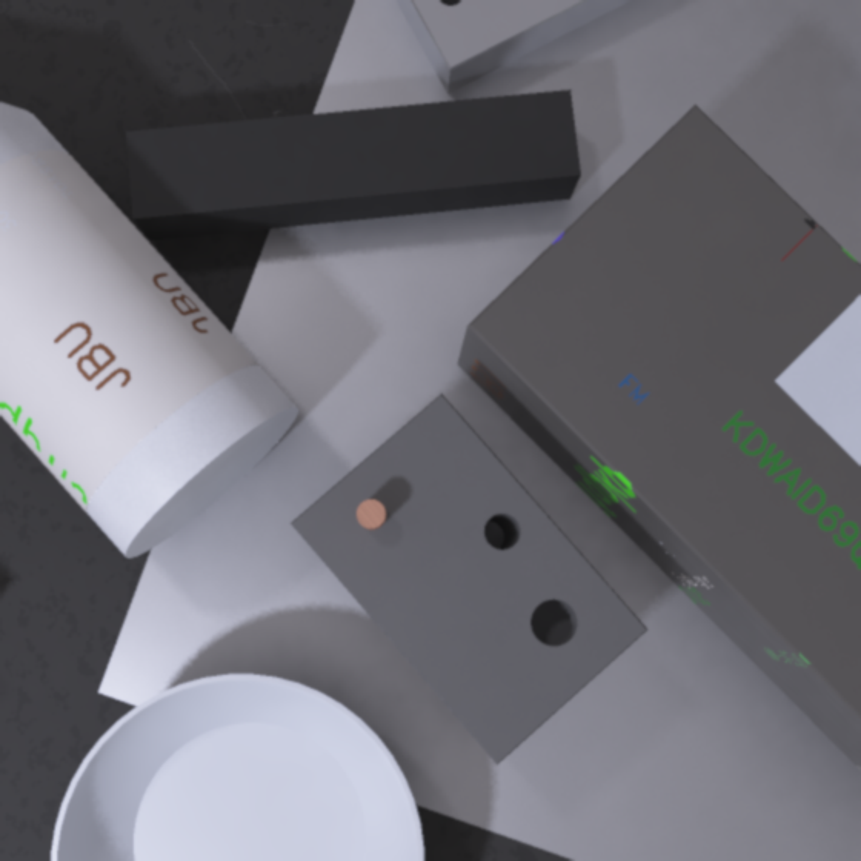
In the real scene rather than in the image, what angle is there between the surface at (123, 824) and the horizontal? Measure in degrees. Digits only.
48
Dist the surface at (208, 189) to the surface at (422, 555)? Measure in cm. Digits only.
12.0
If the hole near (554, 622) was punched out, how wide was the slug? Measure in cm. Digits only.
1.1
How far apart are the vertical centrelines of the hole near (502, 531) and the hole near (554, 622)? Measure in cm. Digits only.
2.5
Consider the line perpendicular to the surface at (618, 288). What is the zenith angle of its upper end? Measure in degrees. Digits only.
0
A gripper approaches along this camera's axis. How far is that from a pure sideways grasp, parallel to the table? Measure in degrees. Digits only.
84
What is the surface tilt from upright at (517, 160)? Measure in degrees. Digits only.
90
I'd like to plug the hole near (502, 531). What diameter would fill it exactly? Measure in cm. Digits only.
0.9
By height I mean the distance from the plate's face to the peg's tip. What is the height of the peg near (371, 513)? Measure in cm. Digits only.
1.0
